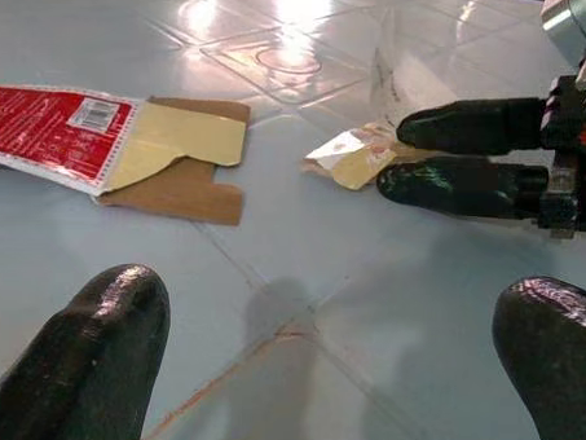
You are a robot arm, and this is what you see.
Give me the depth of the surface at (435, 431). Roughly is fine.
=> ~15 cm
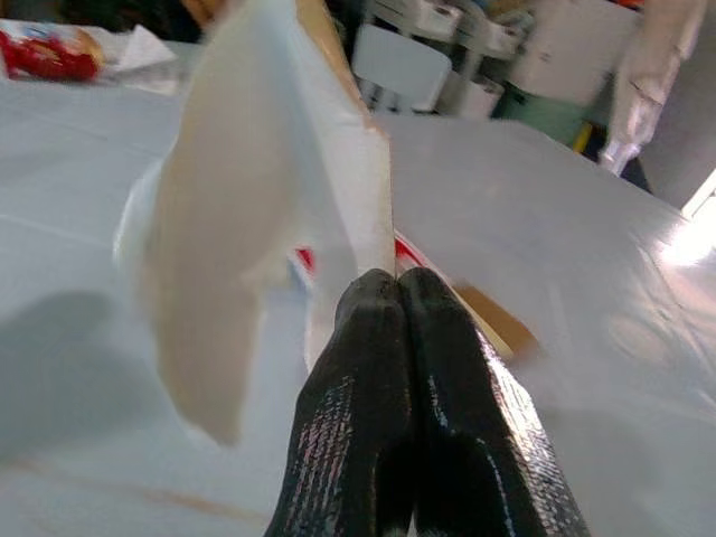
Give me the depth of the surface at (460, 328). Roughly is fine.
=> ~7 cm
